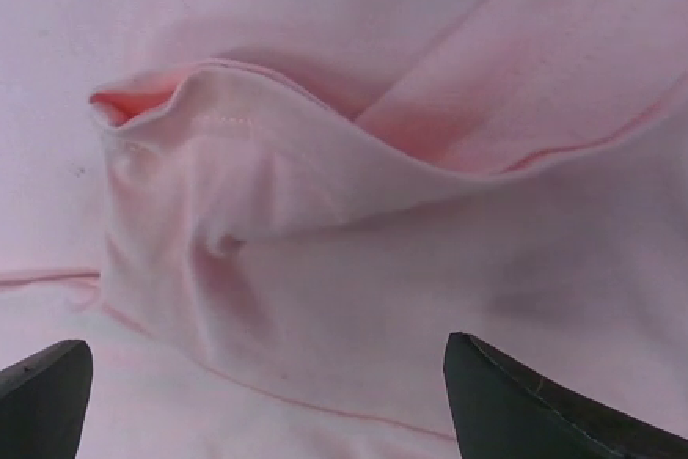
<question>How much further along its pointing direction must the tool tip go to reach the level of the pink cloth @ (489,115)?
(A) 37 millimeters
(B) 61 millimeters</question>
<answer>(A) 37 millimeters</answer>
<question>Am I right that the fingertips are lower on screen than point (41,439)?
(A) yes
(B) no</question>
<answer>(B) no</answer>
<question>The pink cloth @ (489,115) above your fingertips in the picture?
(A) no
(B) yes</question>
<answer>(B) yes</answer>
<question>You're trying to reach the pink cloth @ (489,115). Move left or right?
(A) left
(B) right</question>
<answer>(B) right</answer>
